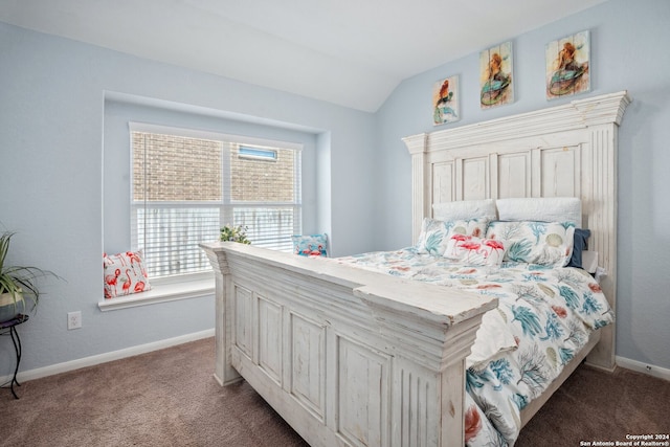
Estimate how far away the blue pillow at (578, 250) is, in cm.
228.7
